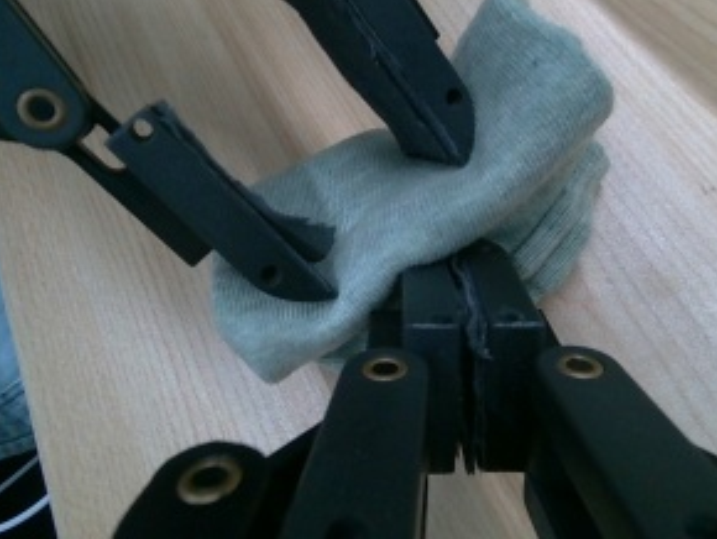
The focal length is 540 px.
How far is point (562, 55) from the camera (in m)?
0.074
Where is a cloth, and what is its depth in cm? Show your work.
Location: (409, 208)
Edges: (249, 365), (602, 74)
Span in pixels = √((602 - 249)² + (365 - 74)²) = 457 px
Actual span ≈ 7.0 cm
Distance from the camera = focal length · actual span / span in pixels = 540 · 7.0 / 457 = 8.3 cm
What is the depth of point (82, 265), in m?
0.137
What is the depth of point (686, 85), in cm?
12.7
